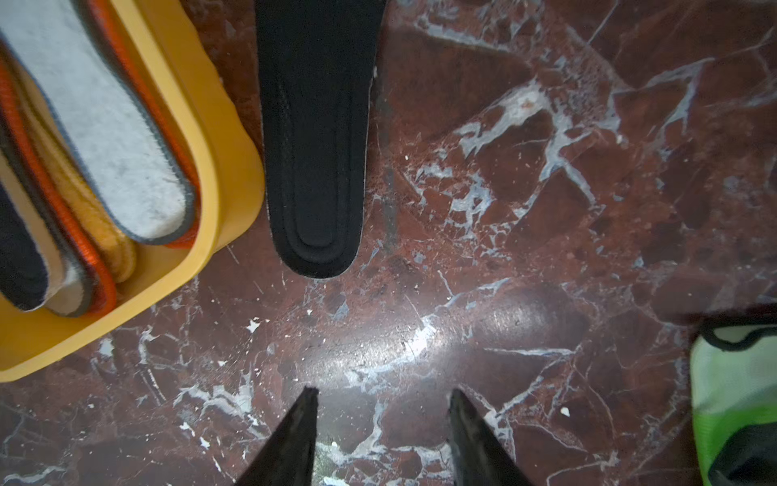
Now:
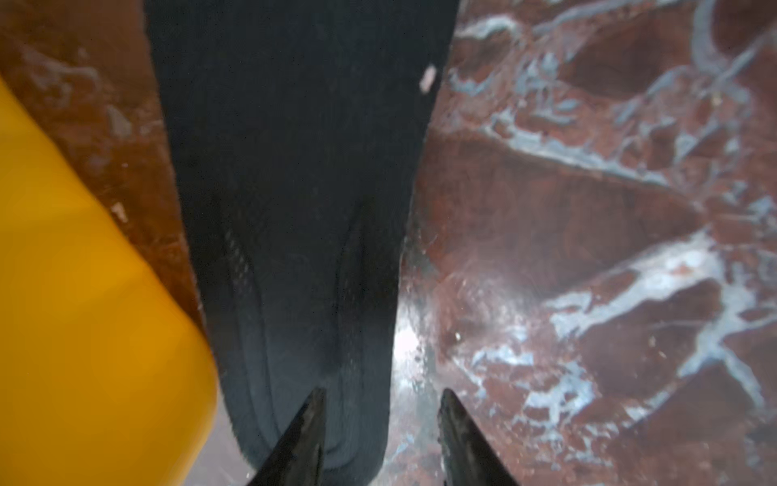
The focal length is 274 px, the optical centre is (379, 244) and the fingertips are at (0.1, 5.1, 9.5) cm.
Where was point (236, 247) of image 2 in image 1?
[283, 93]
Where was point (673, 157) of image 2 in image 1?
[510, 35]
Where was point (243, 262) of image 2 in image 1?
[286, 102]
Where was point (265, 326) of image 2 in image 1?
[294, 146]
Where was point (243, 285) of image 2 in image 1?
[285, 117]
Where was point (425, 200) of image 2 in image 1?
[385, 67]
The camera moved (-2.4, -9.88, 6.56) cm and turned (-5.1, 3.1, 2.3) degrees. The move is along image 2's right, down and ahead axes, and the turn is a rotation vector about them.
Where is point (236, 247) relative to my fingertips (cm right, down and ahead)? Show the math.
Match in image 1: (283, 93)
Lens distortion: small, but non-square pixels can throw off triangulation
Depth: about 9.2 cm
Right of the camera = (x - centre x) * depth / focal length = (236 - 379) * 9.2 / 274 = -4.8 cm
Down from the camera = (y - centre y) * depth / focal length = (247 - 244) * 9.2 / 274 = 0.1 cm
Offset = (right, down, depth) - fingertips = (-4.8, 0.1, 9.2) - (0.1, 5.1, 9.5) = (-4.9, -5.0, -0.3) cm
Between the fingers? no
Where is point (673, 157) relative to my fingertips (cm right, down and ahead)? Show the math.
Match in image 1: (510, 35)
Lens distortion: small
Without the rotation = (510, 35) rotated by (5.1, -3.1, -2.3) degrees = (492, -6)
Shift in x = 492 - 673 = -181 px
Pixels from centre = 492 - 379 = 113 px
Depth = (focal length * move right - pixels from centre * move ahead) / shift = (274 * (-2.4) - 113 * 6.56) / (-181) = (-657.6 - 741.28) / (-181) = -1398.88 / (-181) = 7.7 cm
Right of the camera: about 8.4 cm
Down from the camera: about -2.3 cm
Offset = (right, down, depth) - fingertips = (8.4, -2.3, 7.7) - (0.1, 5.1, 9.5) = (8.3, -7.4, -1.8) cm
Between the fingers? no
